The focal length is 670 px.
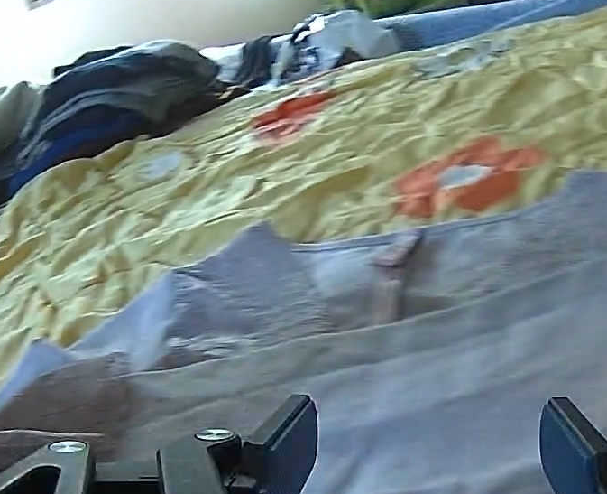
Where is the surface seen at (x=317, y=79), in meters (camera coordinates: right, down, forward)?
(0.014, -0.202, 0.802)

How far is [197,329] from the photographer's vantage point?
1.123 ft

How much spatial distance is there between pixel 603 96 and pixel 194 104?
60.0 cm

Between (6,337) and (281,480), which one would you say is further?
(6,337)

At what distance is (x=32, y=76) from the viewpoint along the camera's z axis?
6.875ft

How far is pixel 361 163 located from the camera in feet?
1.595

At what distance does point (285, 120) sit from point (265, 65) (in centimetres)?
61.0

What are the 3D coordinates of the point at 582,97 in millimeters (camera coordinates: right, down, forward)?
(195, -107, 441)

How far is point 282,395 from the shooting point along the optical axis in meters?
0.261

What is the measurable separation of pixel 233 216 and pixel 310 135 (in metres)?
0.155

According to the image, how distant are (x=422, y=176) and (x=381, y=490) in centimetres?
26.1

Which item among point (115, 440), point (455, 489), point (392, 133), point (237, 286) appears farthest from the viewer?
point (392, 133)

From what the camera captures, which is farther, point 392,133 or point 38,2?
point 38,2

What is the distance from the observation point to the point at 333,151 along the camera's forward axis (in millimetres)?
533

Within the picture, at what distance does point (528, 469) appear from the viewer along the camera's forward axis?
17.8 centimetres

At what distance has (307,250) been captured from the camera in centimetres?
38.0

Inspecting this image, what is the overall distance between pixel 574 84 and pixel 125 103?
0.565m

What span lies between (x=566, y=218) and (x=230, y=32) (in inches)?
90.58

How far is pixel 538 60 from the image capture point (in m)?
0.557

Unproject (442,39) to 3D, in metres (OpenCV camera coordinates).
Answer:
(0.179, -0.278, 0.855)

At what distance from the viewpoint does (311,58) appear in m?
0.920

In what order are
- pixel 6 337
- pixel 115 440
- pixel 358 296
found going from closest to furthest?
1. pixel 115 440
2. pixel 358 296
3. pixel 6 337

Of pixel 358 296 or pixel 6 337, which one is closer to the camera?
pixel 358 296
